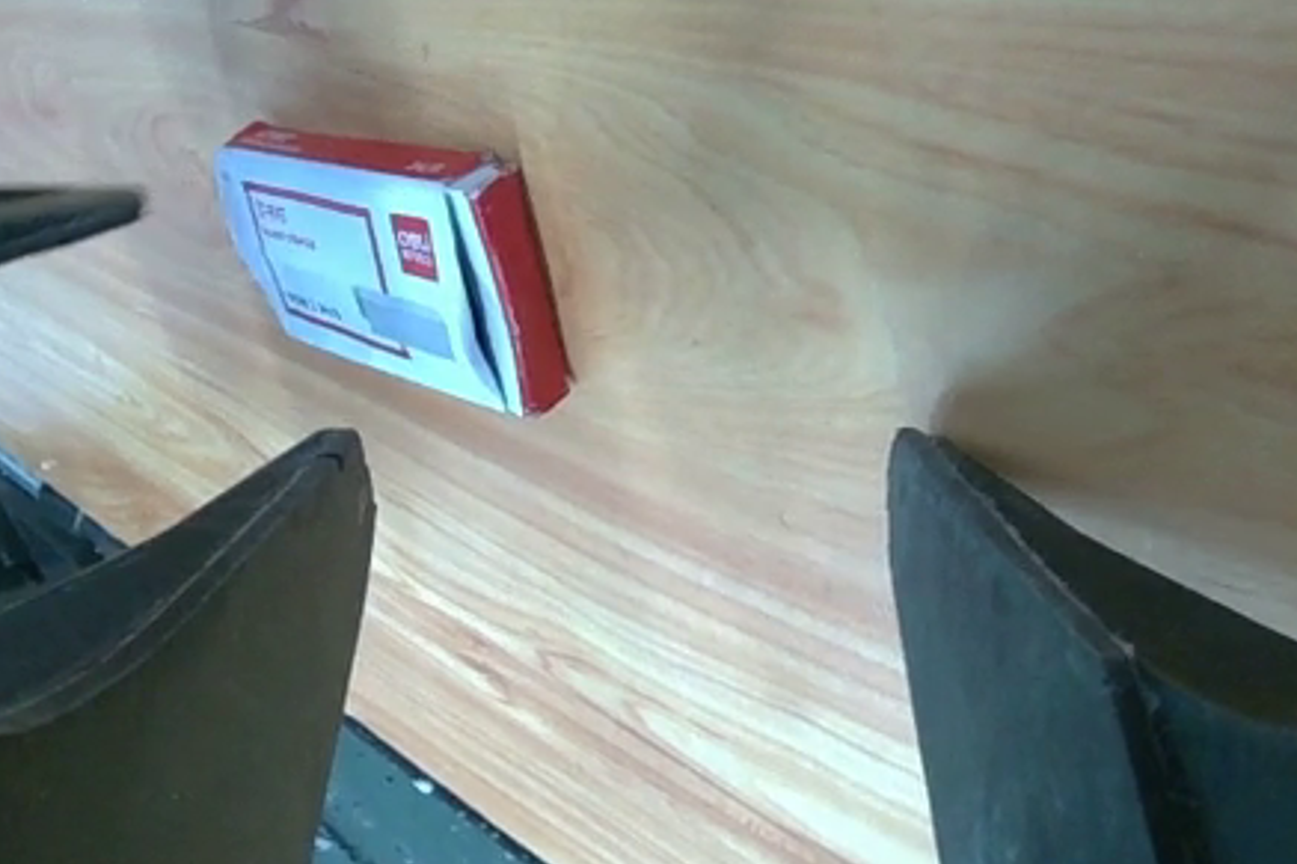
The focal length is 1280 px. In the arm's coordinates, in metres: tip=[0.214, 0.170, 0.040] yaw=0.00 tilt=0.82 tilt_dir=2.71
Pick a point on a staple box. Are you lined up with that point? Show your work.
Staple box: pixel (384, 230)
Spot straight below the gripper: (746, 351)
Error right in the picture ~ -0.062 m
Error up in the picture ~ 0.000 m
Picture right, in the arm's axes = (cos(yaw), sin(yaw)) = (cos(0.00), sin(0.00)) = (1.000, 0.000)
Picture up, in the arm's axes = (-sin(yaw), cos(yaw)) = (0.000, 1.000)
Move = error right * picture right + error up * picture up = -0.062 * (1.000, 0.000) + 0.000 * (0.000, 1.000) = (-0.062, 0.000) m
Goal = tip + move = (0.214, 0.170) + (-0.062, 0.000) = (0.152, 0.170) m
Length of the move = sqrt((-0.062)**2 + 0.000**2) = 0.062 m
Lined up (within 0.02 m)? 0.062 >= 0.02, so no
